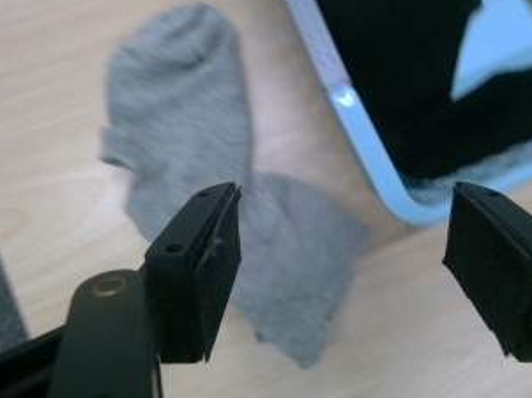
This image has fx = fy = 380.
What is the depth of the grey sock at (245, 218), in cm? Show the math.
Physical size ≈ 21.6 cm
Edge pixels: (126, 39), (325, 338)
Size in the image = √((325 − 126)² + (338 − 39)²) = 359 px
Distance from the camera = focal length × physical size / size in the image = 380 × 21.6 / 359 = 22.9 cm
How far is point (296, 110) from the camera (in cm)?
23.8
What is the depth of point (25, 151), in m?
0.23
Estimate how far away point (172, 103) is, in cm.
23.2
